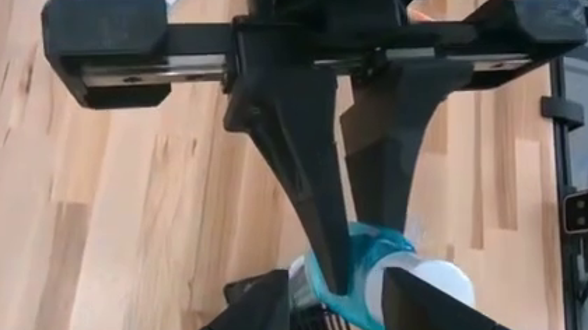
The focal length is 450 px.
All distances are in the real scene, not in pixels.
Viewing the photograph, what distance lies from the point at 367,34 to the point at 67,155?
0.362 metres

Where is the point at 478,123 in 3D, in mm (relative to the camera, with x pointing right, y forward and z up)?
(212, 524, 47)

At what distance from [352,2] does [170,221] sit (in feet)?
1.067

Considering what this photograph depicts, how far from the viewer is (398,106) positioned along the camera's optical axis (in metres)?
0.153

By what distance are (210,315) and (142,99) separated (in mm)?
283

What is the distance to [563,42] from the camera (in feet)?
0.531

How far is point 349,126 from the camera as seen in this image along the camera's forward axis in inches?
7.23

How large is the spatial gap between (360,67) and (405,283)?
0.101 meters

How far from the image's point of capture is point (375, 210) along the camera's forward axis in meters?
0.160

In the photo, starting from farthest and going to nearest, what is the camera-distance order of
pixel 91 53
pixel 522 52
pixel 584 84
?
pixel 584 84, pixel 522 52, pixel 91 53

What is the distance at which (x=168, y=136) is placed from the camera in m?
0.448

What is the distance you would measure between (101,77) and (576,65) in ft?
6.363

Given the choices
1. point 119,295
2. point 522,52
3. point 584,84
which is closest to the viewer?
point 522,52

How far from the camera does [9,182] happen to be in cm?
40.5

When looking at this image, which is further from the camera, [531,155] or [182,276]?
[531,155]

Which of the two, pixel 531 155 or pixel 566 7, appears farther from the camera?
pixel 531 155

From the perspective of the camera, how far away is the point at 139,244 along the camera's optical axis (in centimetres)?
41.2

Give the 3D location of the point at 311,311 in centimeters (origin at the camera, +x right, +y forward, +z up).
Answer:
(1.6, 40.9, -13.5)

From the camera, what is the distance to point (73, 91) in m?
0.151

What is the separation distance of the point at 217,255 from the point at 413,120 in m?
0.306

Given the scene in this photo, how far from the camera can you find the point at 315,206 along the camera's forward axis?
0.148 m

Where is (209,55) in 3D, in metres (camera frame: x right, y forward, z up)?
(-0.027, 0.146, 0.034)

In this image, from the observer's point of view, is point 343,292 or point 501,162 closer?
point 343,292
